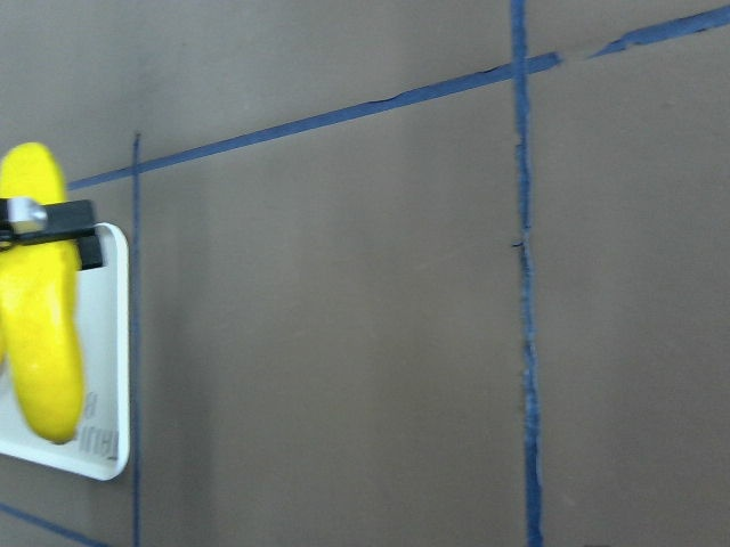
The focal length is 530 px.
Prompt: Point (137, 43) is less than 100 cm from camera, true?
Options: Yes | No
Response: Yes

Prompt: Point (207, 201) is less than 67 cm from camera, true?
Options: No | Yes
Response: Yes

Prompt: Point (217, 498) is less than 100 cm from camera, true?
Options: Yes | No
Response: Yes

Prompt: Point (558, 268) is less than 15 cm from camera, true?
Options: No | Yes
Response: No

Prompt: Point (702, 403) is less than 65 cm from camera, true?
Options: No | Yes
Response: Yes

Prompt: Point (365, 64) is less than 70 cm from camera, true?
Options: No | Yes
Response: Yes

Prompt: Has point (405, 300) got more than 60 cm of space between it and the camera?
Options: No | Yes
Response: No

